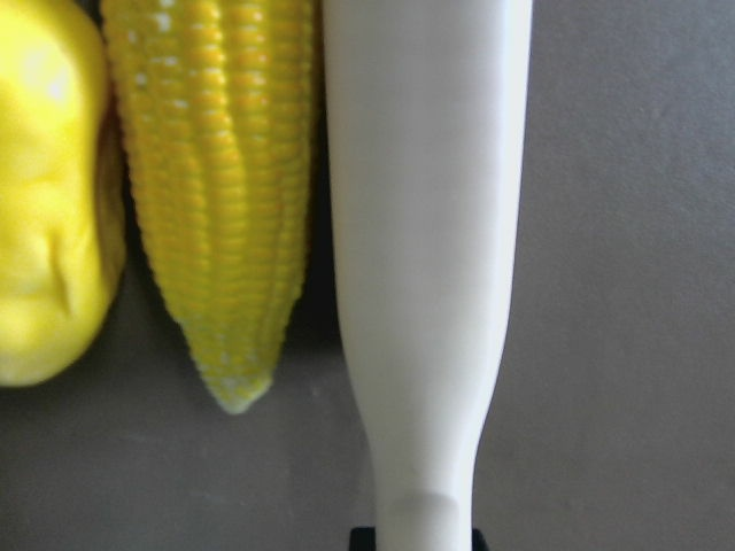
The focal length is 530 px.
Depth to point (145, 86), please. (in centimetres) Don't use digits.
eleven centimetres
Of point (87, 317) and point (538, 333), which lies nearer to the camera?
point (87, 317)
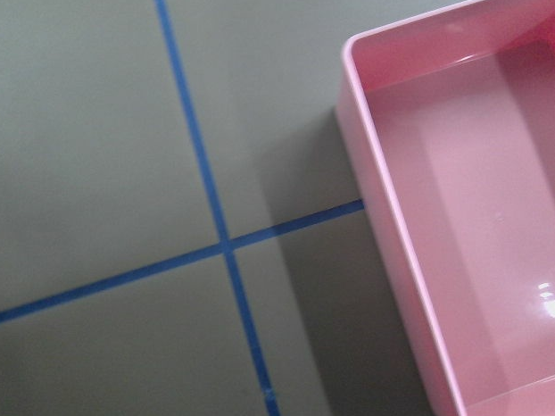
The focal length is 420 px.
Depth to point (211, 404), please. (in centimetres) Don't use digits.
thirty-seven centimetres
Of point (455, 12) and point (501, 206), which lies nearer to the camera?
point (455, 12)
